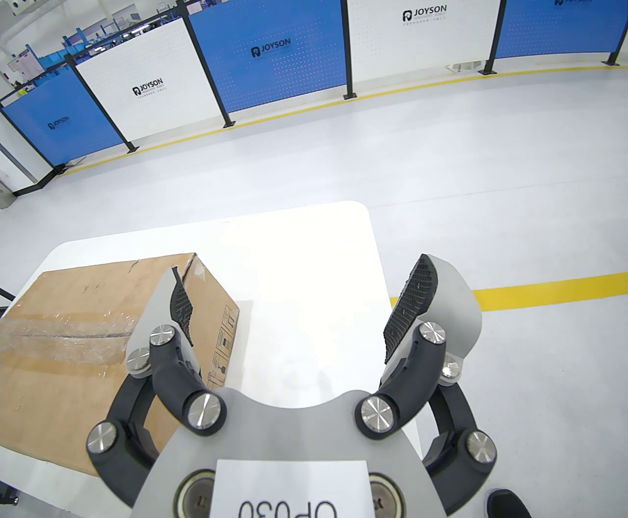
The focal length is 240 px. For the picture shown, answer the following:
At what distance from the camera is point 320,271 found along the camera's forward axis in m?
0.457

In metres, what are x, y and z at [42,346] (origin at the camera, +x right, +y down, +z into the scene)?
(-0.327, 0.115, 0.289)

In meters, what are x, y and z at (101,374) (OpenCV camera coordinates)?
(-0.206, 0.124, 0.243)

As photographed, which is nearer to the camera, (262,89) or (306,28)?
(306,28)

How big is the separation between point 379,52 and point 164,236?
2.787 m

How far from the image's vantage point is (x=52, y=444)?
0.670 ft

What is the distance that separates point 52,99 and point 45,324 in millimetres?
3826

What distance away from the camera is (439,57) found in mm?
2203

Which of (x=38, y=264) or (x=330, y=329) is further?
(x=38, y=264)

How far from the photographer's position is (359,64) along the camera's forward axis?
228.6 centimetres

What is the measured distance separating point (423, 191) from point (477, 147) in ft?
2.069

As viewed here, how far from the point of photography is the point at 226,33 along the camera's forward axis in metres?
2.093

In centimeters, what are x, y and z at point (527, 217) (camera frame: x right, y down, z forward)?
(119.1, -20.0, 111.0)

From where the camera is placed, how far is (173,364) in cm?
7.3

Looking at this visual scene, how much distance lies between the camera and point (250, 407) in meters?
0.061

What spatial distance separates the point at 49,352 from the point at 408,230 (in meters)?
1.338

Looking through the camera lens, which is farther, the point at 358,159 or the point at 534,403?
the point at 358,159

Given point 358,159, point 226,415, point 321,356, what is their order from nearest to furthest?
1. point 226,415
2. point 321,356
3. point 358,159

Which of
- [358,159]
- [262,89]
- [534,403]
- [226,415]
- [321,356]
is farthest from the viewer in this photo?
[262,89]

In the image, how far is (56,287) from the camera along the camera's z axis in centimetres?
35.2

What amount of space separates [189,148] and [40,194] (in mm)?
2252

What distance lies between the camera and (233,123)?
2795 mm

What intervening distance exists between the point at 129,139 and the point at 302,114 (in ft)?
7.310
